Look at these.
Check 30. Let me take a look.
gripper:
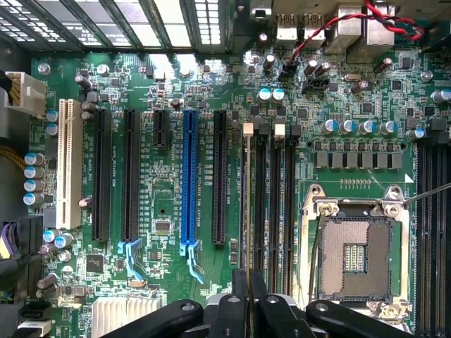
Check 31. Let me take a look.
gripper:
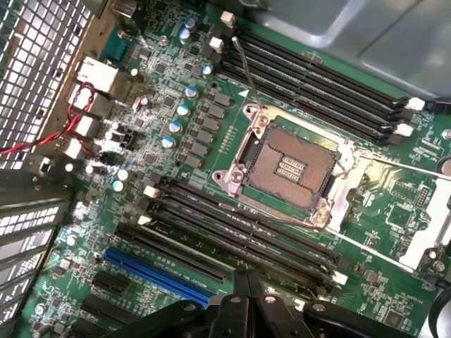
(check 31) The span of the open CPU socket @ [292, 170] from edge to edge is 0.086 m.
